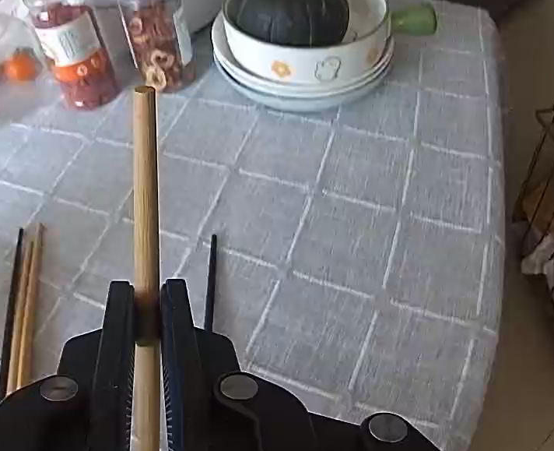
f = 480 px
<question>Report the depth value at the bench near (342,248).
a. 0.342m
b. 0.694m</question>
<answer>a</answer>
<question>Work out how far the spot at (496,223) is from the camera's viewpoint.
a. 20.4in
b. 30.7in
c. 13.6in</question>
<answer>c</answer>
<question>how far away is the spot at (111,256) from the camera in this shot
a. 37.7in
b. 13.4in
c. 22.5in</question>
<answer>b</answer>
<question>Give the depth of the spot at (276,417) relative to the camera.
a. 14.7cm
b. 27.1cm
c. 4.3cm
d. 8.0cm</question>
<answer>d</answer>
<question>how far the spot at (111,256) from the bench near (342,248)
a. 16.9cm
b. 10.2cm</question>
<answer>a</answer>
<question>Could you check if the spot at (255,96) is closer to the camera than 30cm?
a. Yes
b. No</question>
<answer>b</answer>
